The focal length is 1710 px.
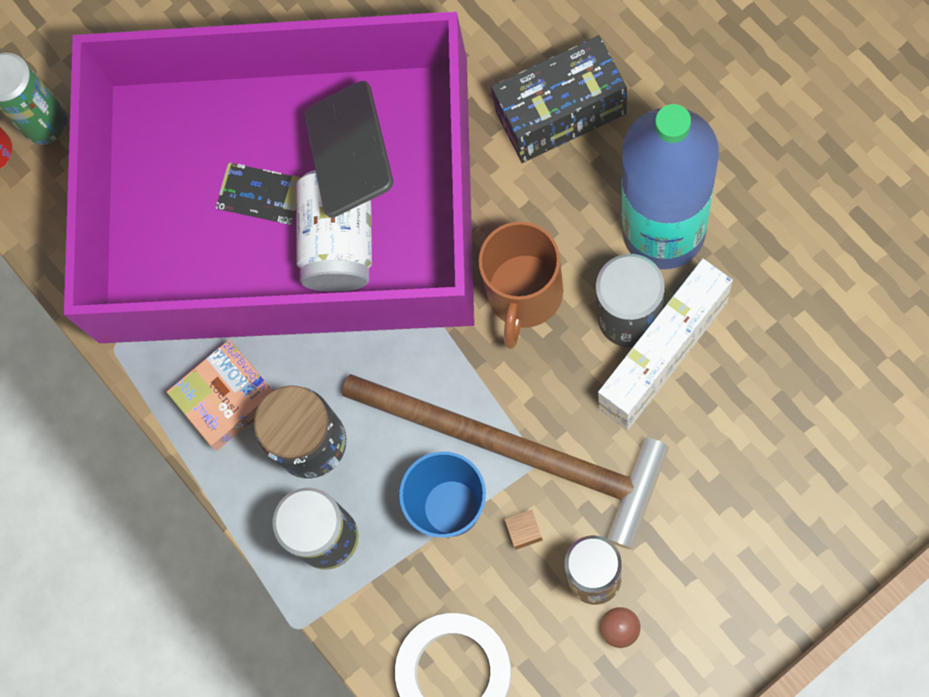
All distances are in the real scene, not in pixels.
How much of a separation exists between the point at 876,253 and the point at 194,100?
749 mm

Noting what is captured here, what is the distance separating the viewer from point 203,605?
8.024ft

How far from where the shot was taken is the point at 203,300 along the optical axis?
168.7 cm

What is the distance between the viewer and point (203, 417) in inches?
68.96

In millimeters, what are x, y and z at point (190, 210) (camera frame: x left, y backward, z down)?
(295, -1837, -149)

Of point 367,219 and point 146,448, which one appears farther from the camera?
point 146,448

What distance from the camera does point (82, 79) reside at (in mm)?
1765

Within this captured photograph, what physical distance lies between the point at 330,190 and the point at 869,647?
1.098 metres

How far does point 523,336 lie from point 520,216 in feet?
0.430

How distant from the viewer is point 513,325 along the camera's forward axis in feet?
5.526

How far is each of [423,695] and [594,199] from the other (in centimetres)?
54.3

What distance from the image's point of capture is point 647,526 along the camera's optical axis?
5.631 feet

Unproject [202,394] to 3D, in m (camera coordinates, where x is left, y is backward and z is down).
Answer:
(0.270, -1.757, 0.047)

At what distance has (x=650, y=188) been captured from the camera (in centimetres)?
155.2

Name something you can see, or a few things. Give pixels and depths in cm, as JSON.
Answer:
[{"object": "can", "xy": [29, 101], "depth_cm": 177.2}]

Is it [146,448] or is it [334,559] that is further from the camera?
[146,448]

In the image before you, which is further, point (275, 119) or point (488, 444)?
point (275, 119)

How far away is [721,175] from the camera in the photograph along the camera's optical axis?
1.797 m
